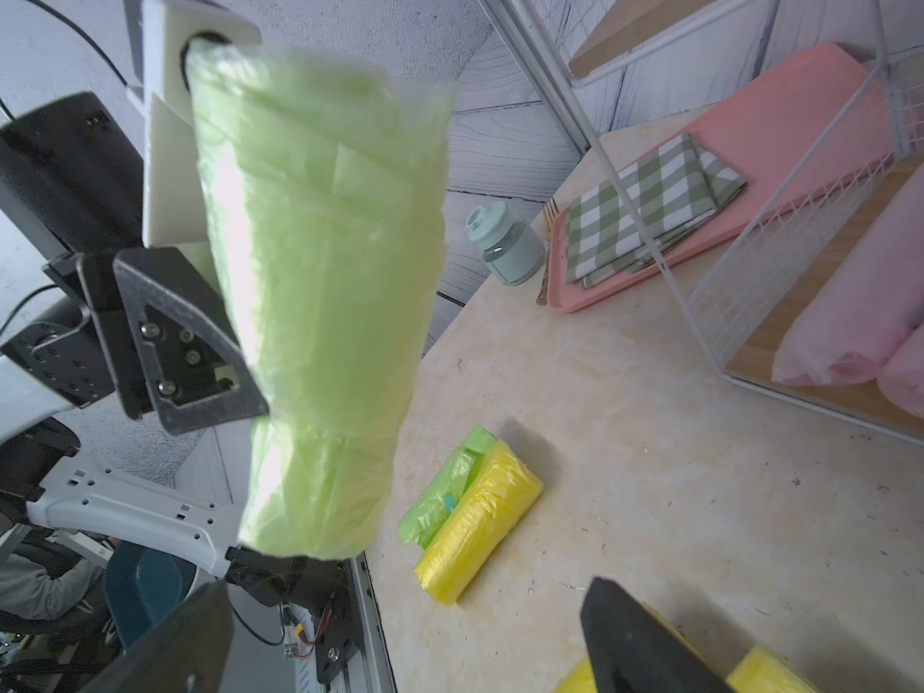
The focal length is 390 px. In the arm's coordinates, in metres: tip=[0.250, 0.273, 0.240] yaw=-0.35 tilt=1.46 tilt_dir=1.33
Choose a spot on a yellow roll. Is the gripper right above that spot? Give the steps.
Yellow roll: pixel (504, 489)
Spot straight below the gripper: below the picture
Gap right in the picture ≈ -0.069 m
Gap up in the picture ≈ 0.170 m
Picture right, in the arm's axes = (cos(yaw), sin(yaw)) = (cos(-0.35), sin(-0.35)) = (0.939, -0.343)
Picture up, in the arm's axes = (-sin(yaw), cos(yaw)) = (0.343, 0.939)
Move = gap right * picture right + gap up * picture up = -0.069 * (0.939, -0.343) + 0.170 * (0.343, 0.939) = (-0.006, 0.183) m
Target = tip + move = (0.250, 0.273) + (-0.006, 0.183) = (0.244, 0.456) m
Distance to move = sqrt((-0.006)^2 + 0.183^2) = 0.183 m
Lined up (within 0.02 m)? 0.183 >= 0.02, so no
